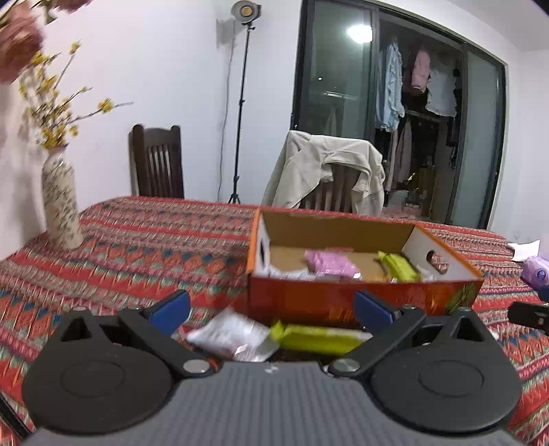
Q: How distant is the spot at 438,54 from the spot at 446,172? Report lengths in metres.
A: 1.75 meters.
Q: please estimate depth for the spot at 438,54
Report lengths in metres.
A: 2.00 meters.
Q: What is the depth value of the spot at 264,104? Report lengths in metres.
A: 1.74 meters.
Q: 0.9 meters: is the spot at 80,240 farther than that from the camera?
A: No.
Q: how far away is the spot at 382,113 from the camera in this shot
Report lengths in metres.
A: 2.30 meters.
